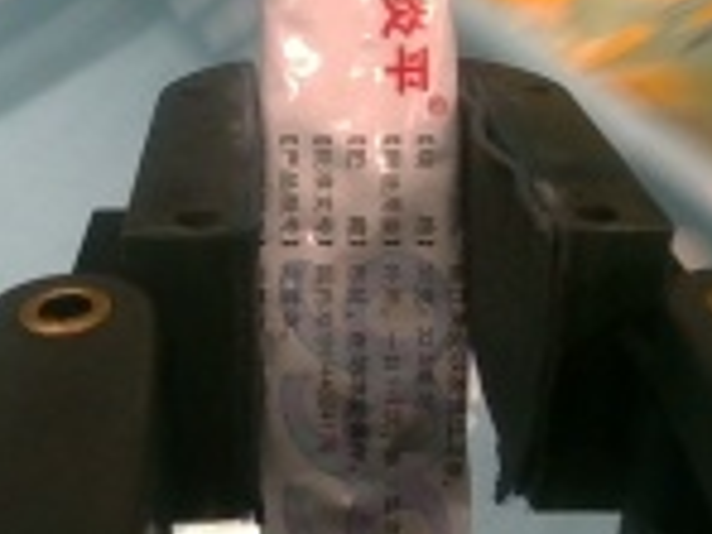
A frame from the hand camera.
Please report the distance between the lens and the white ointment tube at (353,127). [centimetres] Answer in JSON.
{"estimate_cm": 10.0}
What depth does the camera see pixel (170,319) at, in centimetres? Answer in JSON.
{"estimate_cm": 8.5}
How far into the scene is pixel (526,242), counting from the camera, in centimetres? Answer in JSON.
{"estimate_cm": 8.9}
